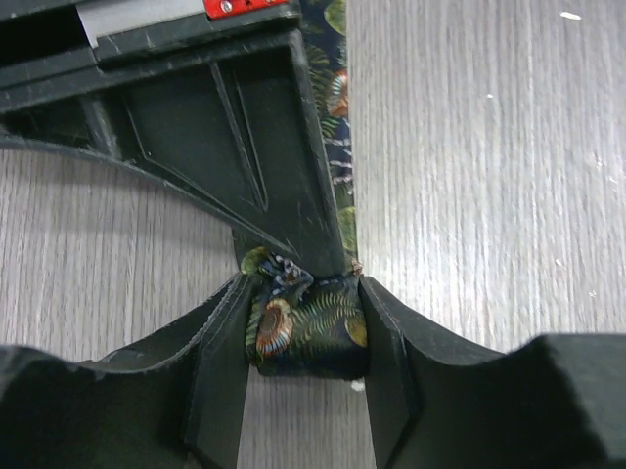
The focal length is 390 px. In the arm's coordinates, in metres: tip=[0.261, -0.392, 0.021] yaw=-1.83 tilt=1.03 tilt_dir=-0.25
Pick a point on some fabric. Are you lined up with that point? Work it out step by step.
Fabric: pixel (305, 331)
Going straight down, the gripper lands at: (305, 283)
Offset right in the image ≈ 0.000 m
Offset up in the image ≈ -0.016 m
Image right, in the arm's axes = (cos(yaw), sin(yaw)) = (cos(-1.83), sin(-1.83)) = (-0.256, -0.967)
Image up, in the arm's axes = (-sin(yaw), cos(yaw)) = (0.967, -0.256)
Move = offset right · image right + offset up · image up = 0.000 · (-0.256, -0.967) + (-0.016) · (0.967, -0.256) = (-0.015, 0.004) m
New position = tip + move = (0.261, -0.392) + (-0.015, 0.004) = (0.246, -0.388) m
Distance to move = √((-0.015)² + 0.004²) = 0.016 m
Lined up (within 0.02 m)? 0.016 < 0.02, so yes
